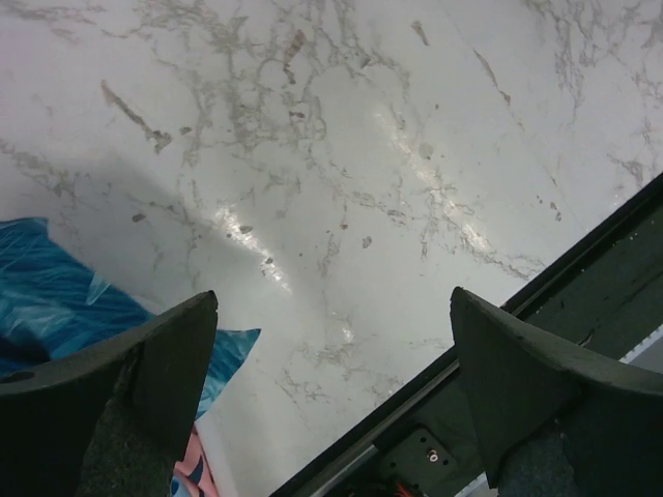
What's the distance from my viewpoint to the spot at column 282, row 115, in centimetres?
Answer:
The spot at column 282, row 115 appears at a camera distance of 32.3 centimetres.
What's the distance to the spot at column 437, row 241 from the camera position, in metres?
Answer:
From the lens, the spot at column 437, row 241 is about 0.370 metres away.
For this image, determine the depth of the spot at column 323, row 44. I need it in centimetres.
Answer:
From where the picture was taken, the spot at column 323, row 44 is about 31.5 centimetres away.
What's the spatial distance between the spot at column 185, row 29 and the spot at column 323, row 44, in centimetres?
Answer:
distance from the spot at column 185, row 29 to the spot at column 323, row 44 is roughly 10.3 centimetres
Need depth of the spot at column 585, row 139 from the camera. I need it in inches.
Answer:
The distance between the lens and the spot at column 585, row 139 is 14.5 inches.
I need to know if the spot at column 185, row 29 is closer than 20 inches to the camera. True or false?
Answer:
True
